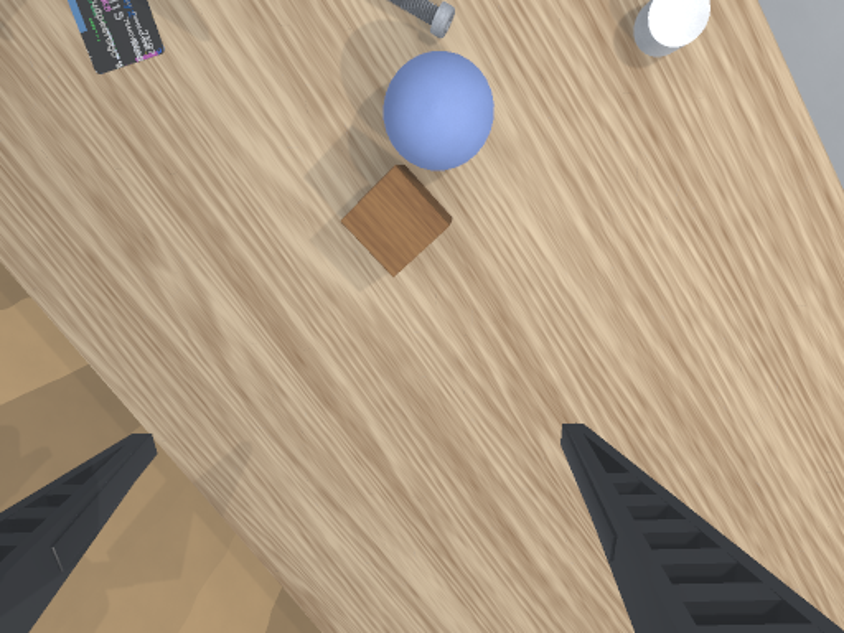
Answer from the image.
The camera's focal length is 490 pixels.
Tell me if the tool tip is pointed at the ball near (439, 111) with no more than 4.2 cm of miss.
No

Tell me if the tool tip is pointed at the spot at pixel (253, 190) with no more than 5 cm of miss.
No

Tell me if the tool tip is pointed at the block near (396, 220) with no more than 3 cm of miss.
Yes

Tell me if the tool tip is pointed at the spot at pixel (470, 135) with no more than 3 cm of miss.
No

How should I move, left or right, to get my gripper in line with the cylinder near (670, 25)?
Right

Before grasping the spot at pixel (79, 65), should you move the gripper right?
No

